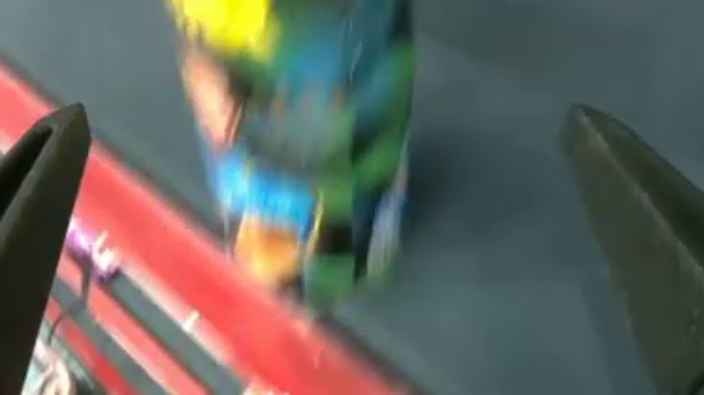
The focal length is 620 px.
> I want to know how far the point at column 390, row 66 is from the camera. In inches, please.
5.3 in, roughly.
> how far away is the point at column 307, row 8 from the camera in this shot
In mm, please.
Somewhere near 105 mm.
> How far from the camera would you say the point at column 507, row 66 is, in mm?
Around 282 mm.
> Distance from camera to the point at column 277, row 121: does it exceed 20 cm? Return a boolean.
false
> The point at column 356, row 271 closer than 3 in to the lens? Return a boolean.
false
